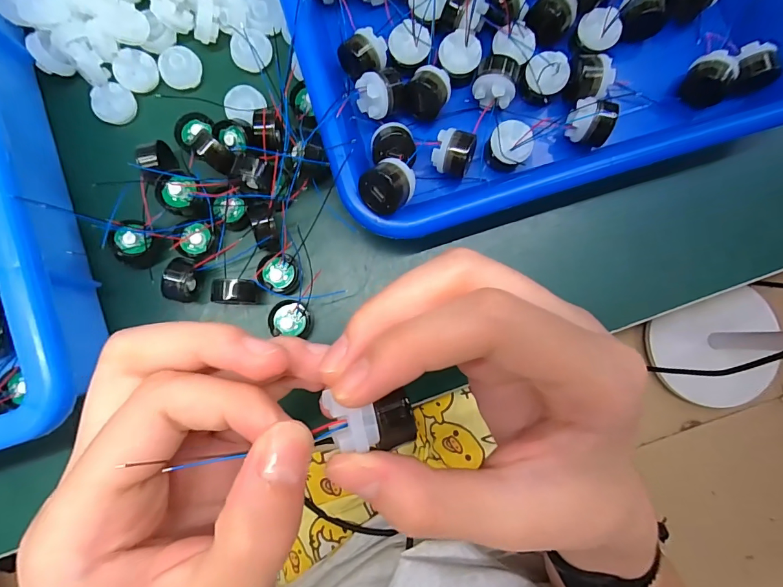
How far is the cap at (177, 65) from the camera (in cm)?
21.6
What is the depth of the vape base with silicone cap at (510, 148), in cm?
20.5
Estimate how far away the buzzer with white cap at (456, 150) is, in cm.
20.3
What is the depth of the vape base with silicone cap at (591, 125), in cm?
20.3
